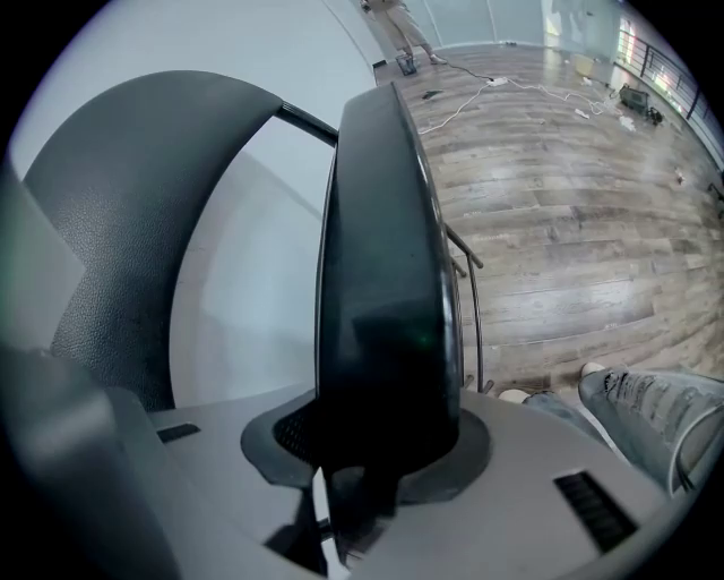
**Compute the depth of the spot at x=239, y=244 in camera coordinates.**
The camera is 16.6 cm from the spot at x=239, y=244.

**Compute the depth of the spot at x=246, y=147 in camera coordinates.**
The camera is 16.6 cm from the spot at x=246, y=147.

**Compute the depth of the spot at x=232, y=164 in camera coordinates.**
The camera is 15.3 cm from the spot at x=232, y=164.

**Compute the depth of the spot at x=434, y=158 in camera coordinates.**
The camera is 79.9 cm from the spot at x=434, y=158.

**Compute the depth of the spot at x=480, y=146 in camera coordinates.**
The camera is 68.3 cm from the spot at x=480, y=146.

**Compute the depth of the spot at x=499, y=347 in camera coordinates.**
The camera is 52.5 cm from the spot at x=499, y=347.

